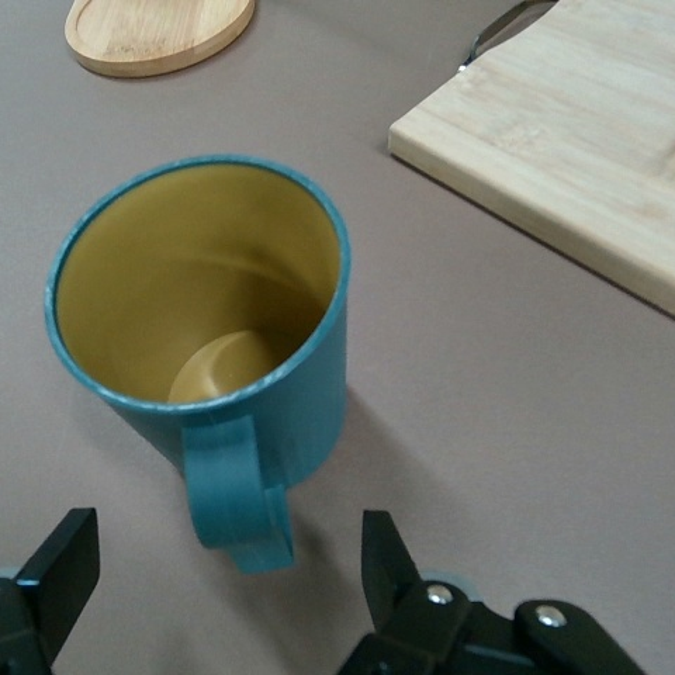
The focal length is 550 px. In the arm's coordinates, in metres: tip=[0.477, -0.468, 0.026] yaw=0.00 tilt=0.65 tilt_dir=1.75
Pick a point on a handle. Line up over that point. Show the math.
Handle: pixel (238, 513)
Spot straight below the gripper: (229, 549)
Error right in the picture ≈ 0.011 m
Error up in the picture ≈ 0.000 m
Picture right, in the arm's axes = (cos(yaw), sin(yaw)) = (cos(0.00), sin(0.00)) = (1.000, 0.000)
Picture up, in the arm's axes = (-sin(yaw), cos(yaw)) = (0.000, 1.000)
Move = error right · picture right + error up · picture up = 0.011 · (1.000, 0.000) + 0.000 · (0.000, 1.000) = (0.011, 0.000) m
New position = tip + move = (0.477, -0.468) + (0.011, 0.000) = (0.488, -0.468) m
Distance to move = √(0.011² + 0.000²) = 0.011 m
Lined up to begin with (within 0.02 m)? 0.011 < 0.02, so yes
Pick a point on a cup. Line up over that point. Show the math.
Cup: pixel (197, 284)
Spot straight below the gripper: (229, 549)
Error right in the picture ≈ -0.012 m
Error up in the picture ≈ 0.095 m
Picture right, in the arm's axes = (cos(yaw), sin(yaw)) = (cos(0.00), sin(0.00)) = (1.000, 0.000)
Picture up, in the arm's axes = (-sin(yaw), cos(yaw)) = (0.000, 1.000)
Move = error right · picture right + error up · picture up = -0.012 · (1.000, 0.000) + 0.095 · (0.000, 1.000) = (-0.012, 0.095) m
New position = tip + move = (0.477, -0.468) + (-0.012, 0.095) = (0.465, -0.373) m
Distance to move = √((-0.012)² + 0.095²) = 0.096 m
Lined up to begin with (within 0.02 m)? 0.096 ≥ 0.02, so no
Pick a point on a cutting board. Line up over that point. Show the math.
Cutting board: pixel (557, 132)
Spot straight below the gripper: (229, 549)
Error right in the picture ≈ 0.153 m
Error up in the picture ≈ 0.186 m
Picture right, in the arm's axes = (cos(yaw), sin(yaw)) = (cos(0.00), sin(0.00)) = (1.000, 0.000)
Picture up, in the arm's axes = (-sin(yaw), cos(yaw)) = (0.000, 1.000)
Move = error right · picture right + error up · picture up = 0.153 · (1.000, 0.000) + 0.186 · (0.000, 1.000) = (0.153, 0.186) m
New position = tip + move = (0.477, -0.468) + (0.153, 0.186) = (0.630, -0.282) m
Distance to move = √(0.153² + 0.186²) = 0.241 m
Lined up to begin with (within 0.02 m)? 0.241 ≥ 0.02, so no
